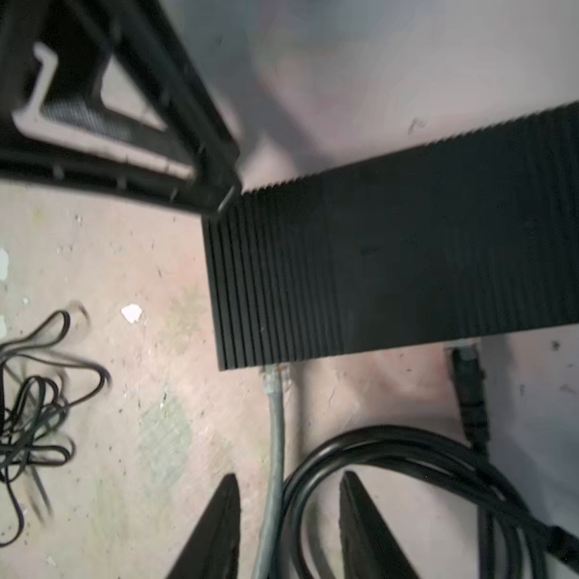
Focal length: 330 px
> When adding a border on one side to centre the black plug at 464,365, which side is left without a border, right or left?
[a] left
[b] right
a
> If the black plug at 464,365 is to end up where the grey plug at 273,375 is now, must it go right or left in the camera view?
[a] right
[b] left
b
